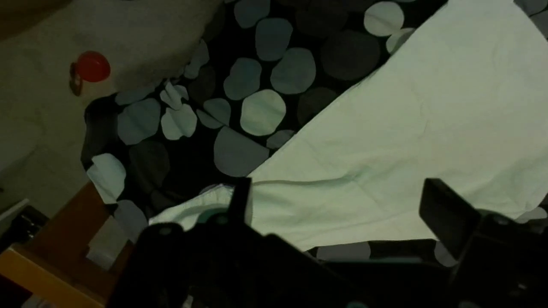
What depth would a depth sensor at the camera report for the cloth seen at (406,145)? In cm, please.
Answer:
49.0cm
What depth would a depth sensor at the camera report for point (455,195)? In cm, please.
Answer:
13.5cm
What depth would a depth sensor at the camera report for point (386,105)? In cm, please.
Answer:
46.5cm
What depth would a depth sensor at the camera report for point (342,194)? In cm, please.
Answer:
50.5cm
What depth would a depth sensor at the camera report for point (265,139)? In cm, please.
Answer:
52.1cm
